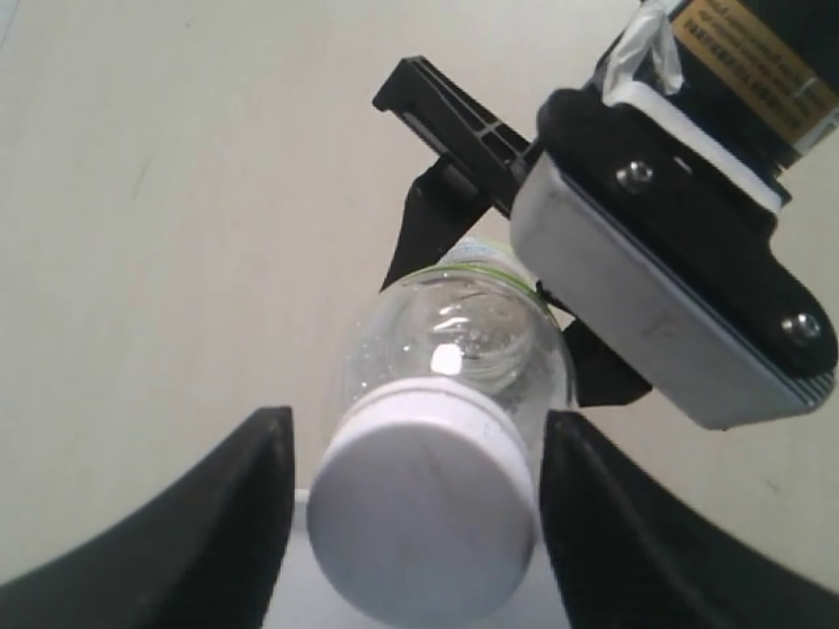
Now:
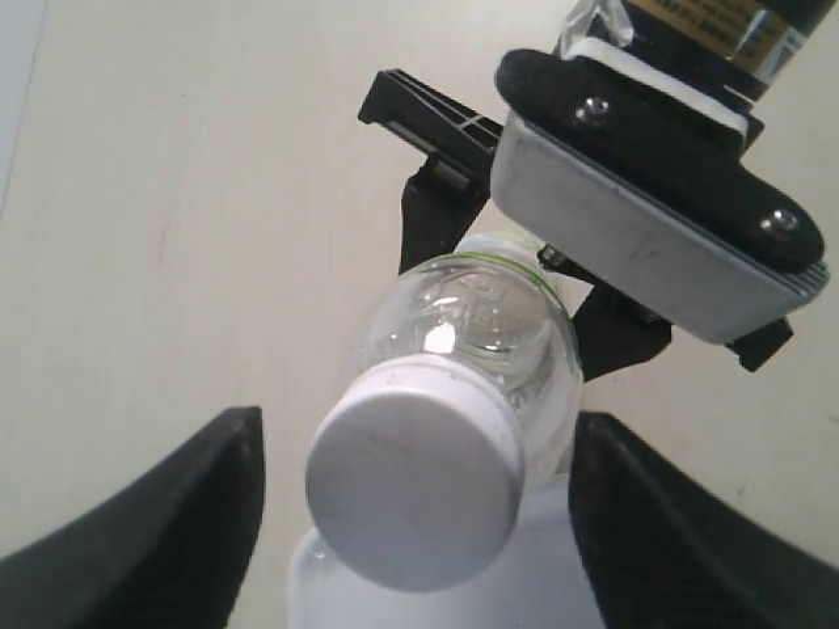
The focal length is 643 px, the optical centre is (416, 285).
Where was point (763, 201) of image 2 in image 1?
[789, 300]
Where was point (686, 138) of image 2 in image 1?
[723, 217]
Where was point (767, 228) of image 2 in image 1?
[788, 330]
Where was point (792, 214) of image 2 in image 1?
[816, 320]
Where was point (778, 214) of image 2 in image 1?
[801, 318]
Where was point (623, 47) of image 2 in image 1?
[669, 96]
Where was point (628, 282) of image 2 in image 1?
[633, 354]
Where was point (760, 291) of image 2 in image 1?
[767, 392]
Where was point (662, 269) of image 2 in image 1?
[672, 350]
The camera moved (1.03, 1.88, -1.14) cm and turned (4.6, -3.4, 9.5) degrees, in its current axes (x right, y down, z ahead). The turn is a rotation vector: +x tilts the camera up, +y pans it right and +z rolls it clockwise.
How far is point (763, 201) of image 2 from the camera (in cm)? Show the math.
Same point in image 1: (789, 300)
Lens distortion: small
With the camera's turn undone = (789, 300) rotated by (-4.6, 3.4, -9.5) degrees = (844, 286)
Shift in y = 286 - 201 = 85 px
Pixels from centre = 286 - 285 = 1 px
Depth = (focal length * move down - pixels from centre * move ahead) / shift = (643 * 1.88 - 1 * (-1.14)) / 85 = (1208.84 - (-1.14)) / 85 = 1209.98 / 85 = 14.2 cm
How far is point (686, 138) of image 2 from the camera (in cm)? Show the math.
Same point in image 1: (723, 217)
Lens distortion: small
With the camera's turn undone = (723, 217) rotated by (-4.6, 3.4, -9.5) degrees = (757, 213)
Shift in y = 213 - 138 = 75 px
Pixels from centre = 213 - 285 = -72 px
Depth = (focal length * move down - pixels from centre * move ahead) / shift = (643 * 1.88 - (-72) * (-1.14)) / 75 = (1208.84 - 82.08) / 75 = 1126.76 / 75 = 15.0 cm
